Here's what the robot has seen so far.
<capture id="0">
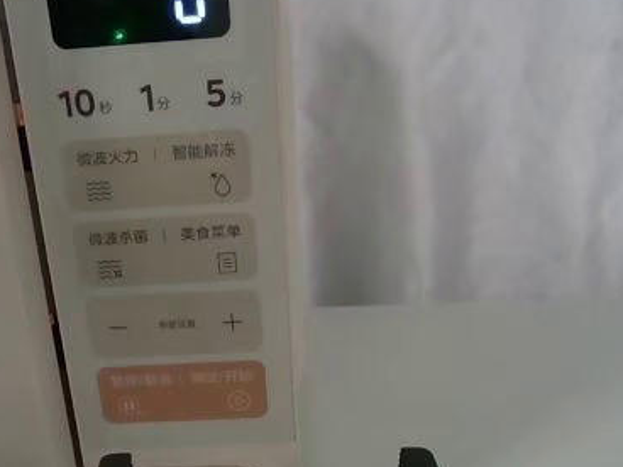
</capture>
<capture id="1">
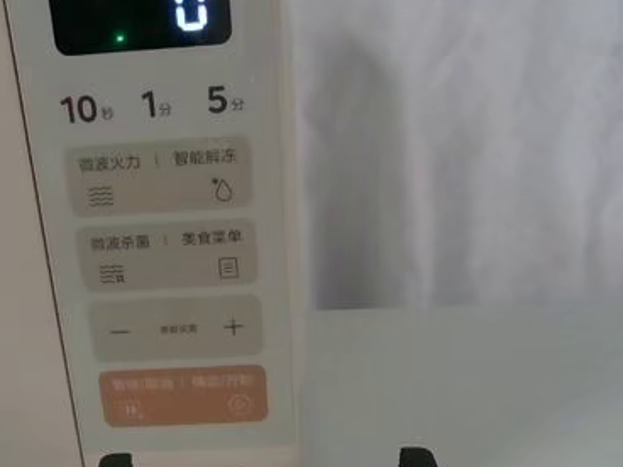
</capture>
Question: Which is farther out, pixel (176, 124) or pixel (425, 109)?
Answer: Pixel (425, 109) is further.

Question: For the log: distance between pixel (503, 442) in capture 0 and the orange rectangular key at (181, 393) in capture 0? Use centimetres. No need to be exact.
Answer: 19 centimeters

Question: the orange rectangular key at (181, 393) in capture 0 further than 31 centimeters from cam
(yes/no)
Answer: no

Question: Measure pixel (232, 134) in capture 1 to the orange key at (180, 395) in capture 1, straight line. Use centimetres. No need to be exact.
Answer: Best guess: 9 centimeters.

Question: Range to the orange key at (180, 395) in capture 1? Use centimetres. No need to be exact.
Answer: 23 centimeters from the camera.

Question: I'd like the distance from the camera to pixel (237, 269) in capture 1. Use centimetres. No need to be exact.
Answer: The camera is 22 centimeters from pixel (237, 269) in capture 1.

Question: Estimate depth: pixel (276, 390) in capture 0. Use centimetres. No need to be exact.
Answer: Looks like 23 centimeters.

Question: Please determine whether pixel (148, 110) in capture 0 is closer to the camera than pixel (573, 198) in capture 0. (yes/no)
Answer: yes

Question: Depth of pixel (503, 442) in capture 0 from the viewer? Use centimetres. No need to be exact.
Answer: Somewhere near 35 centimeters.

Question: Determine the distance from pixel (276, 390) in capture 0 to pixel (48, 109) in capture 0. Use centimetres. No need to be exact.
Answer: Estimated: 12 centimeters.

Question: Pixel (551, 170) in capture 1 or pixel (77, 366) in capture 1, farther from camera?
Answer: That would be pixel (551, 170) in capture 1.

